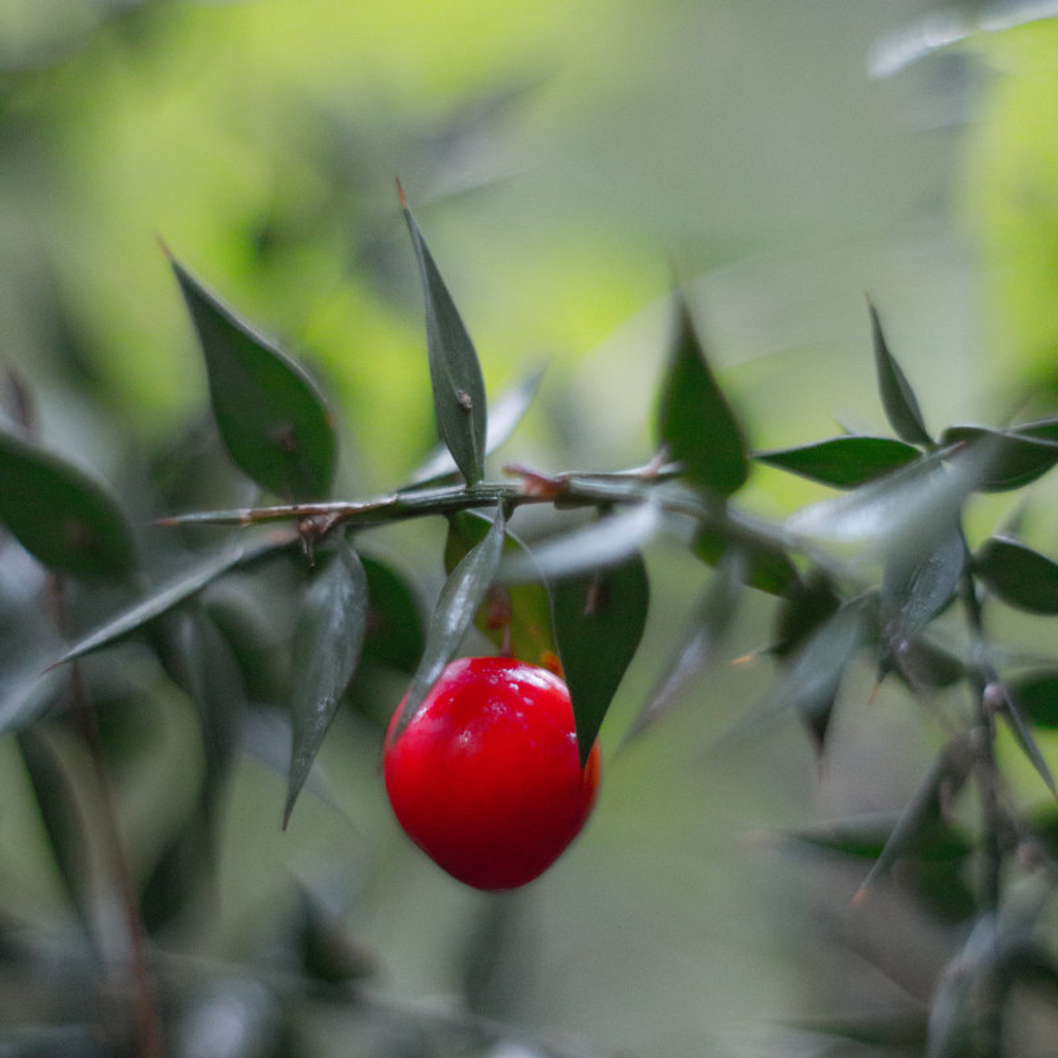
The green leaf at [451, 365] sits 7.5 centimetres from the camera.
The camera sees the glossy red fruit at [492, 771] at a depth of 7.9 centimetres.
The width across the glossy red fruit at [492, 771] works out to 1.1 centimetres.
